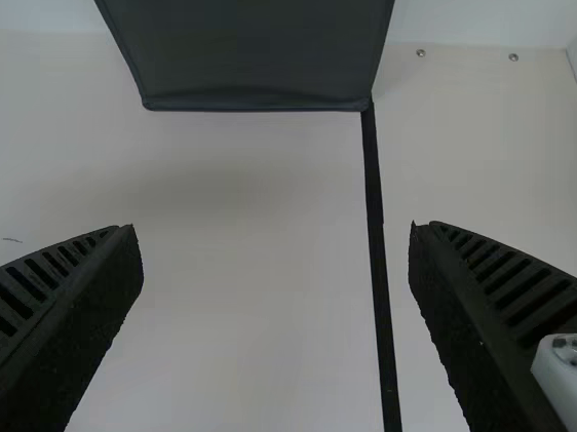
Tell me the distance from the viewpoint to the point at <45, 338>. 0.074m
Given 0.2m, is the point at <28, 111> nearer the camera than that? no
Where in the image can you see the big dark gray bag? <246, 49>
